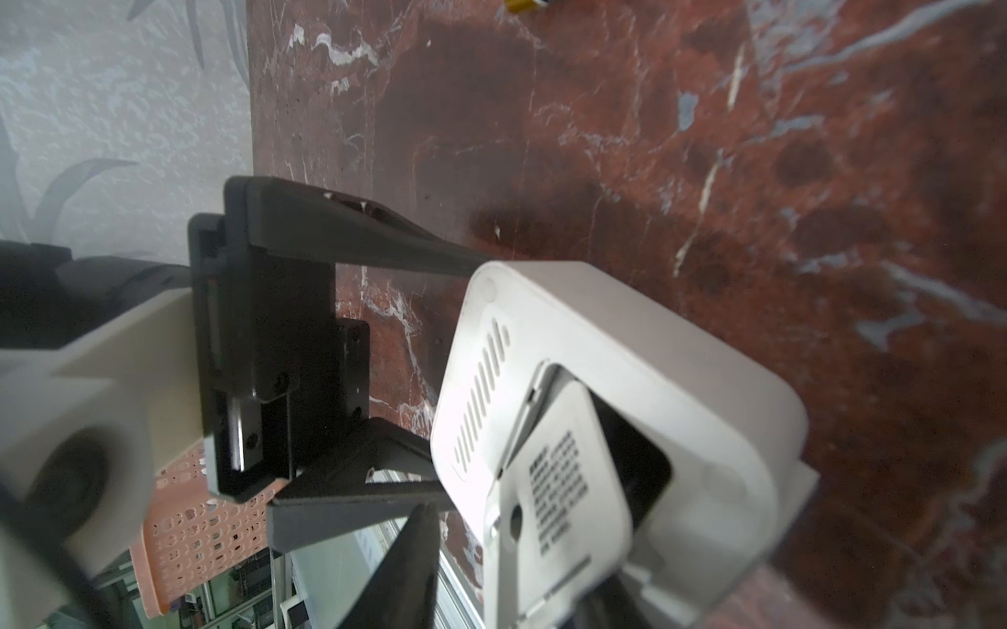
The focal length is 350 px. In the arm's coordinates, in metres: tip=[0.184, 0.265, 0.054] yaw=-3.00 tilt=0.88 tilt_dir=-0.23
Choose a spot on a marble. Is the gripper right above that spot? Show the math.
Marble: at (760, 153)
Going straight down, the gripper lands at: (494, 518)
Error right in the image: about 0.038 m
Error up in the image: about 0.088 m
Image right, in the arm's axes = (cos(yaw), sin(yaw)) = (cos(-3.00), sin(-3.00)) = (-0.990, -0.141)
Image up, in the arm's axes = (-sin(yaw), cos(yaw)) = (0.141, -0.990)
Move = error right * image right + error up * image up = 0.038 * (-0.990, -0.141) + 0.088 * (0.141, -0.990) = (-0.025, -0.092) m
Target = tip + move = (0.184, 0.265) + (-0.025, -0.092) = (0.159, 0.173) m
Distance to move = sqrt((-0.025)^2 + (-0.092)^2) = 0.095 m
Lined up (within 0.02 m)? 0.095 >= 0.02, so no
